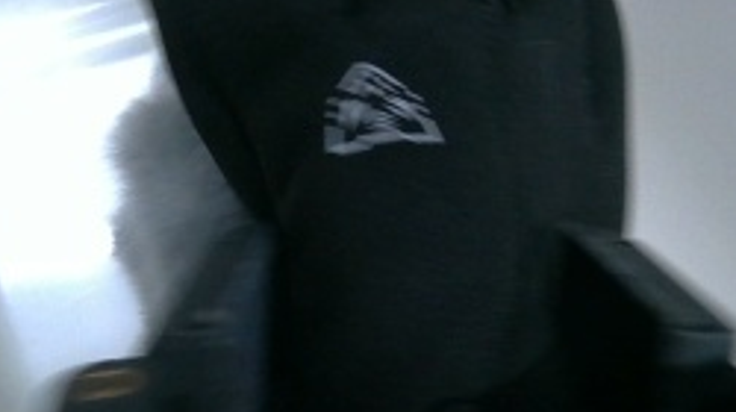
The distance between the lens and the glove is 9.4cm.
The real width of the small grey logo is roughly 1.7cm.
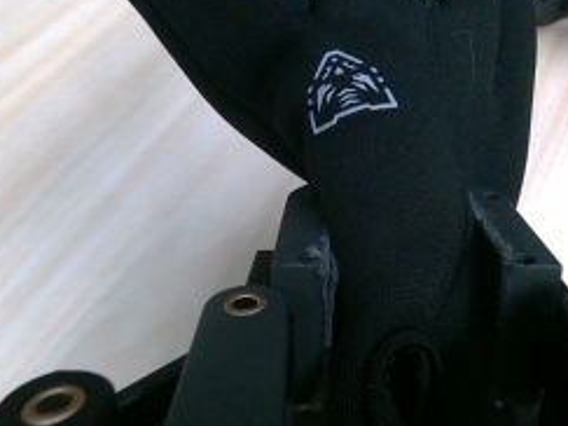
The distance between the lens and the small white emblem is 9.5cm.
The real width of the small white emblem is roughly 1.5cm.
